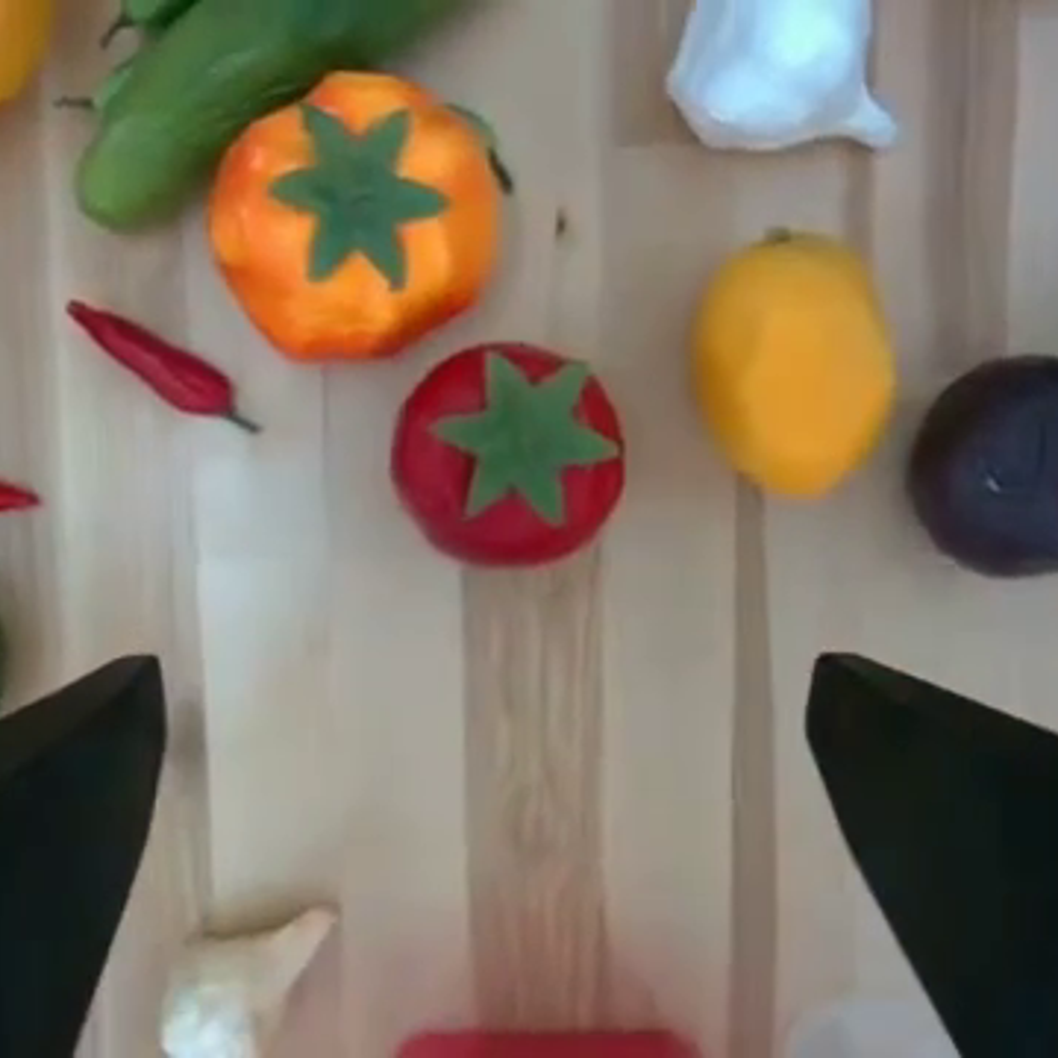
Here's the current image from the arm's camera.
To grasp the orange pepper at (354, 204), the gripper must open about 80 millimeters.
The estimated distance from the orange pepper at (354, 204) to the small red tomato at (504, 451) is 74 millimeters.
